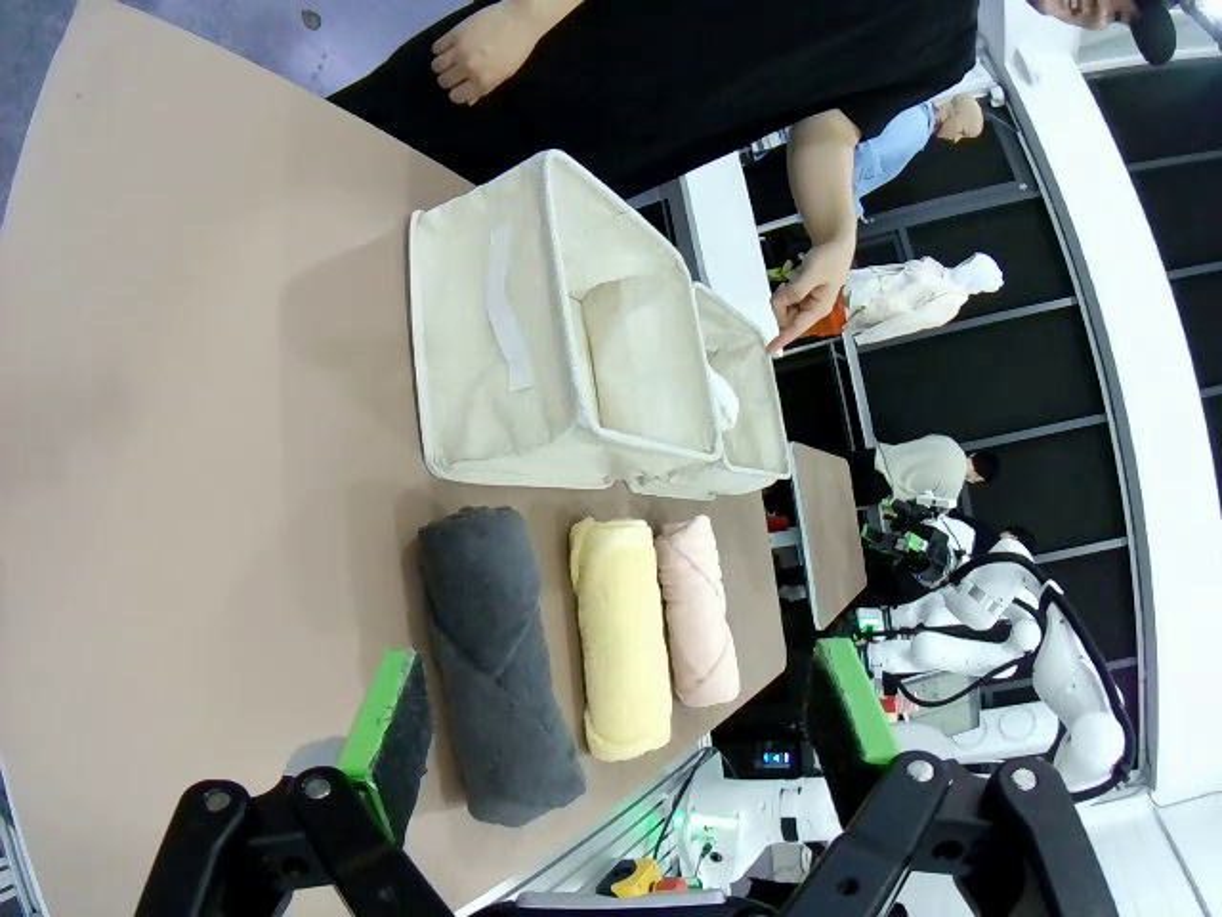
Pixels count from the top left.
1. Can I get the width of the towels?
Roughly 8 cm
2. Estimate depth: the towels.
Roughly 42 cm
